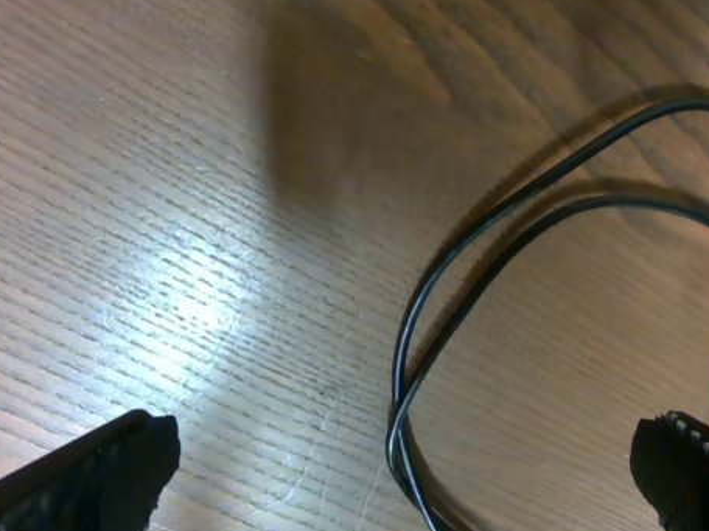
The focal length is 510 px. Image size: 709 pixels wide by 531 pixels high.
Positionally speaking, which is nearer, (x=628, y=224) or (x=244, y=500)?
(x=628, y=224)

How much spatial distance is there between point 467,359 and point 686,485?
0.113 metres

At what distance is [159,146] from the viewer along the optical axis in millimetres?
164

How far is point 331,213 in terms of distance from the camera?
17.2cm

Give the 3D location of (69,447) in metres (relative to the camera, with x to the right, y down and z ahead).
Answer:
(-0.043, 0.028, 0.081)

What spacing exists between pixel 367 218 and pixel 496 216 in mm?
45

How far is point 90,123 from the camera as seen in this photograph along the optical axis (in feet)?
0.529

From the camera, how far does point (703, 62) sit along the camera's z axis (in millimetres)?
161

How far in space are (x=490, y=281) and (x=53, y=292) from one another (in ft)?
0.488

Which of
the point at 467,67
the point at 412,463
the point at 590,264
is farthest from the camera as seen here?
the point at 412,463

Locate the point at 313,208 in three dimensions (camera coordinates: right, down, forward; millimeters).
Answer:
(-13, -19, 171)

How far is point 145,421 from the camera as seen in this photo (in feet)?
0.311

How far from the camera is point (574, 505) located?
0.215 m

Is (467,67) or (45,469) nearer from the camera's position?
(45,469)

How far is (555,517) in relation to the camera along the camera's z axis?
8.53 inches

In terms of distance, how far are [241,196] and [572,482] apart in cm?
18.1

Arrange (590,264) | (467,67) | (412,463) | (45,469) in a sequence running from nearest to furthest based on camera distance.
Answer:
(45,469) < (467,67) < (590,264) < (412,463)

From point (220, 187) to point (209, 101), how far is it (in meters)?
0.026

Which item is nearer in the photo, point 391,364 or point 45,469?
point 45,469

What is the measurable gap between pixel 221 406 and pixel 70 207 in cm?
8.5

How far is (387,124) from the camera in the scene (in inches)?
6.46

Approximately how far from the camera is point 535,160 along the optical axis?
169 millimetres

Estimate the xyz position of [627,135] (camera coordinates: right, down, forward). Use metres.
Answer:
(0.096, -0.046, 0.168)
